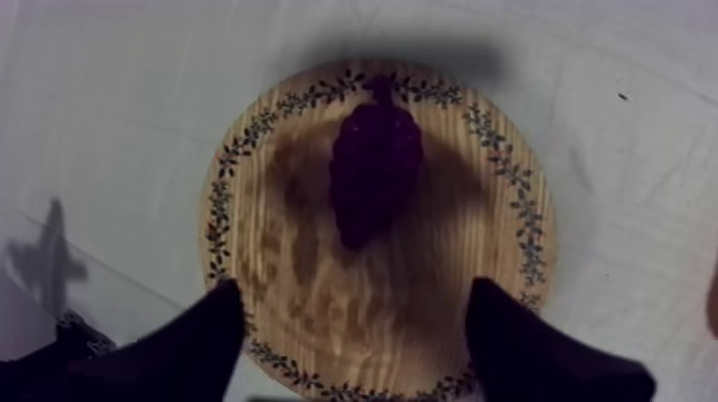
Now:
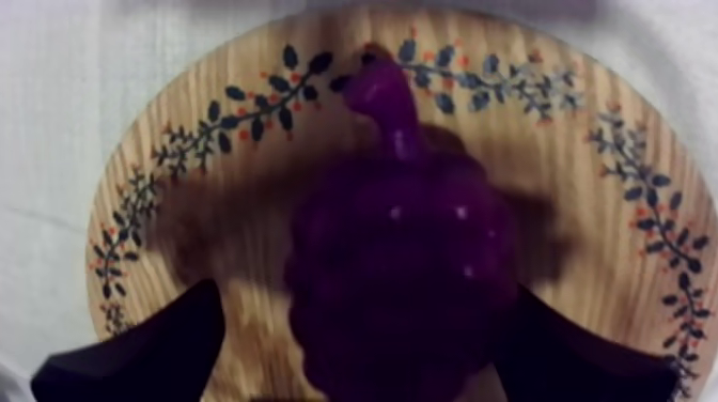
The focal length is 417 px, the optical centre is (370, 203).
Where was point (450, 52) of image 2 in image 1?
[409, 79]
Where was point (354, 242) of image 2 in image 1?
[361, 129]
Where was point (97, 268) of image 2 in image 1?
[221, 159]
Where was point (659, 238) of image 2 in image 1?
[502, 167]
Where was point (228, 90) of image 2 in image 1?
[320, 81]
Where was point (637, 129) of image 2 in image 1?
[486, 114]
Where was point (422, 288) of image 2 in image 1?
[382, 146]
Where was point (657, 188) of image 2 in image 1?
[498, 142]
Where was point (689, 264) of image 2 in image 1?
[523, 184]
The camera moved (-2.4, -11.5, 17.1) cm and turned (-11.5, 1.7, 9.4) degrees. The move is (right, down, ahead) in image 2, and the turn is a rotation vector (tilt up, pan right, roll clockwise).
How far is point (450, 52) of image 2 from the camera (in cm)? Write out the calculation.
Match in image 1: (409, 79)
Lens distortion: too large to triangulate
Estimated depth ≈ 11.5 cm
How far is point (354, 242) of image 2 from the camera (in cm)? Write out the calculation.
Match in image 1: (361, 129)
Lens distortion: small
Without the rotation = (361, 129) rotated by (11.5, -1.7, -9.4) degrees = (328, 42)
Disparity in y = 42 - 242 = -200 px
Pixels from centre = 42 - 203 = -161 px
Depth = (focal length * move down - pixels from centre * move ahead) / disparity = (417 * (-11.5) - (-161) * 17.1) / (-200) = (-4795.5 - (-2753.1)) / (-200) = -2042.4 / (-200) = 10.2 cm
